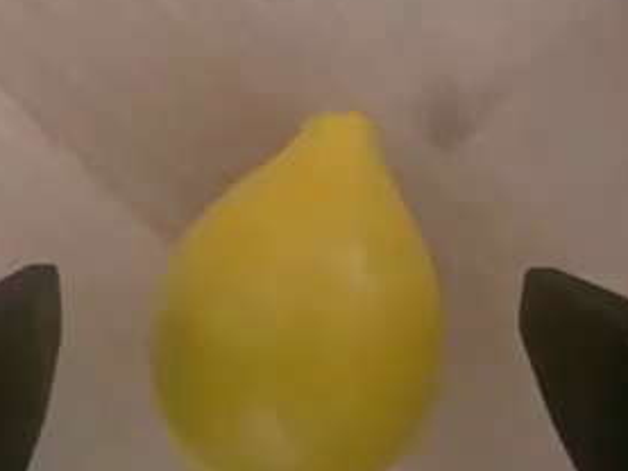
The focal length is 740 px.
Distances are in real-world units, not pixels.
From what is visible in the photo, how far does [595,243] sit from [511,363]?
0.092ft

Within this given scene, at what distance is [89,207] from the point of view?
0.136 meters

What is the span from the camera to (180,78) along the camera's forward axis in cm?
13.4

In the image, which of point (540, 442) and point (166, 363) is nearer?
point (166, 363)

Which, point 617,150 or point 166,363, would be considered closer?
point 166,363

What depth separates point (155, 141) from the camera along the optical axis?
0.444 feet

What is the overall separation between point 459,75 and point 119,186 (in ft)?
0.221

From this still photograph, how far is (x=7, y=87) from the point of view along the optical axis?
0.430 feet

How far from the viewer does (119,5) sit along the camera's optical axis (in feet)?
0.430

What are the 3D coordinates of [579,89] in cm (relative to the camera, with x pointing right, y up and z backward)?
(5.0, 2.8, -14.2)

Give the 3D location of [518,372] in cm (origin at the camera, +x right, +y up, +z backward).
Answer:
(3.8, -2.6, -14.8)

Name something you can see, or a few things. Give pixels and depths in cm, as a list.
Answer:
- yellow lemon (295,322): 10.1 cm

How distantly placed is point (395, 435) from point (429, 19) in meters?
0.075

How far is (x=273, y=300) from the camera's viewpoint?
0.334ft

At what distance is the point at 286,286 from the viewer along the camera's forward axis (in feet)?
0.335

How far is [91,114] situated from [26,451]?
0.228ft

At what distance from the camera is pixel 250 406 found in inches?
3.98
